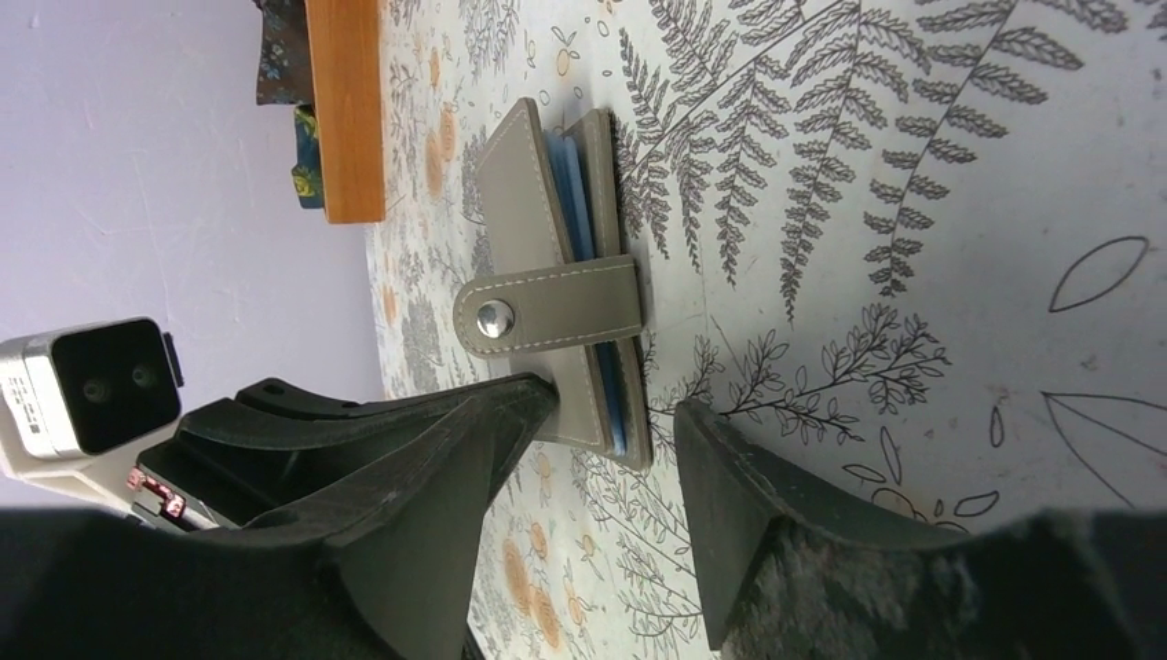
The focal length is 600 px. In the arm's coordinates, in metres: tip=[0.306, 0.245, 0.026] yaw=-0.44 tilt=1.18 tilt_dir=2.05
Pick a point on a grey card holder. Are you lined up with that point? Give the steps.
Grey card holder: at (556, 305)
Where the gripper would land if lowered straight down: (666, 393)
Offset right in the image ≈ -0.016 m
Offset up in the image ≈ 0.024 m
Image right, in the arm's axes = (cos(yaw), sin(yaw)) = (cos(-0.44), sin(-0.44)) = (0.905, -0.426)
Image up, in the arm's axes = (-sin(yaw), cos(yaw)) = (0.426, 0.905)
Move = offset right × image right + offset up × image up = -0.016 × (0.905, -0.426) + 0.024 × (0.426, 0.905) = (-0.004, 0.029) m
Goal = tip + move = (0.306, 0.245) + (-0.004, 0.029) = (0.302, 0.274) m
Length of the move = √((-0.004)² + 0.029²) = 0.029 m
Lined up (within 0.02 m)? 0.029 ≥ 0.02, so no
